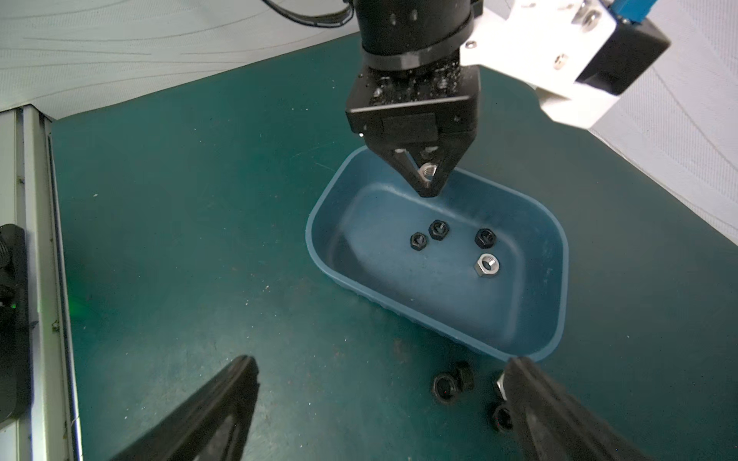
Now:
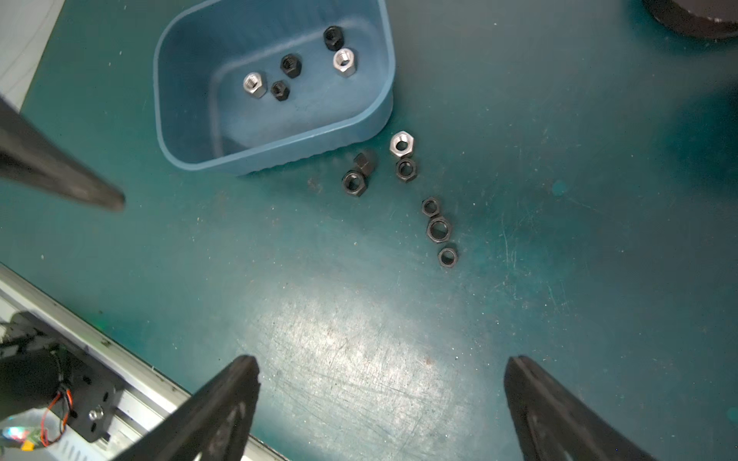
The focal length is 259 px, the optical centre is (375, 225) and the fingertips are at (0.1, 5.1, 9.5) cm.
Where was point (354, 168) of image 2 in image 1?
[453, 373]
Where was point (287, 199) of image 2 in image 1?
[365, 342]
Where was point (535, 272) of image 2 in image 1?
out of view
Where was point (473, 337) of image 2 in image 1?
out of view
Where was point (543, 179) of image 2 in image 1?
out of view
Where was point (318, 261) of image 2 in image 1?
[358, 445]
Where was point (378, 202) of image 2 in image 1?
[456, 429]
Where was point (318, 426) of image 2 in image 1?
out of view
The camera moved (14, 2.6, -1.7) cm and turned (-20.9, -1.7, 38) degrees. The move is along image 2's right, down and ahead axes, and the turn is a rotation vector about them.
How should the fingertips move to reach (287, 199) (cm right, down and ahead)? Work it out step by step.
Same point in image 1: (365, 342)
Lens distortion: small
Without the rotation = (365, 342) rotated by (20.9, 1.7, -38) degrees = (412, 228)
Shift in x = 412 − 287 = 125 px
Pixels from centre = 412 − 375 = 37 px
Depth = (focal length × move right − pixels from centre × move ahead) / shift = (259 × 14 − 37 × (-1.7)) / 125 = (3626 − (-62.9)) / 125 = 3688.9 / 125 = 29.5 cm
Right of the camera ≈ -10.1 cm
Down from the camera ≈ -2.8 cm
From the fingertips = (right, down, depth) − fingertips = (-10.1, -2.8, 29.5) − (0.1, 5.1, 9.5) = (-10.2, -7.9, 20.0) cm
Between the fingers? no
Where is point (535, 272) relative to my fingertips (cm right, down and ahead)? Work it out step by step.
Same point in image 1: out of view, so can't triangulate
Estimated depth ≈ 24.6 cm
Right of the camera ≈ 15.2 cm
Down from the camera ≈ 4.2 cm
From the fingertips = (right, down, depth) − fingertips = (15.2, 4.2, 24.6) − (0.1, 5.1, 9.5) = (15.1, -0.9, 15.1) cm
Between the fingers? no
